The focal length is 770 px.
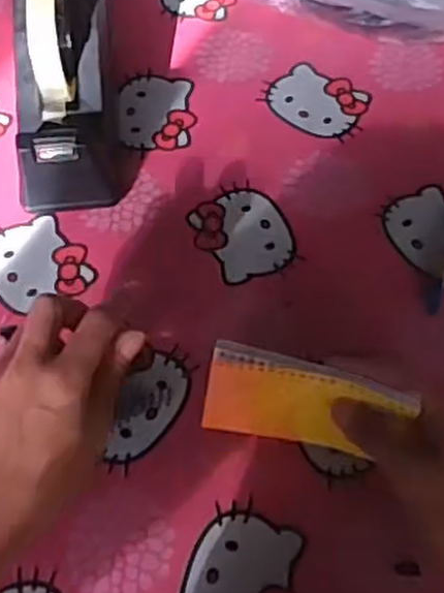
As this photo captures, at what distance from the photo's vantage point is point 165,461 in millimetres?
571

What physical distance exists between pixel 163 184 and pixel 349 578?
12.71 inches

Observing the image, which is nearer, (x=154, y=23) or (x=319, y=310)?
(x=319, y=310)

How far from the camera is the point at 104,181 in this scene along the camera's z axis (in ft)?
2.010

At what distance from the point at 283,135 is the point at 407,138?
4.36 inches

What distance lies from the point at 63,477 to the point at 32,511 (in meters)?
0.023

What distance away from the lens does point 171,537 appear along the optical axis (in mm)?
555

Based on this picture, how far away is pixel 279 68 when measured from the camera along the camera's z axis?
2.288ft

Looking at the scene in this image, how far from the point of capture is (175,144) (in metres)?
0.670

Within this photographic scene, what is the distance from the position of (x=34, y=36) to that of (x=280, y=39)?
0.248 metres

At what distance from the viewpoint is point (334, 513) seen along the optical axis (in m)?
0.559

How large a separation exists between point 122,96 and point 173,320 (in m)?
0.219

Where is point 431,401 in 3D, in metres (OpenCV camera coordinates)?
(0.129, 0.062, 0.492)

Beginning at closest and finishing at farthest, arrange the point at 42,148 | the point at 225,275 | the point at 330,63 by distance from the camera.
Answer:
the point at 42,148
the point at 225,275
the point at 330,63

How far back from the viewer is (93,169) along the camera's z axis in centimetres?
60.4

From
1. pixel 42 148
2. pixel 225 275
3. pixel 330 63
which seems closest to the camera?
pixel 42 148

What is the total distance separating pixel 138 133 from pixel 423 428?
0.349 meters

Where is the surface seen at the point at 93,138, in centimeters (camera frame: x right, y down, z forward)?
(-10.1, -12.4, 60.1)

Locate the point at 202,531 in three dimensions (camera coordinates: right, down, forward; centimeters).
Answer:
(-1.1, 15.1, 55.6)

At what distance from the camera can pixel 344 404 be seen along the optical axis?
20.23 inches

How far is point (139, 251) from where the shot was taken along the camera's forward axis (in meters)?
0.633

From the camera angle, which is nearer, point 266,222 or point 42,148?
point 42,148
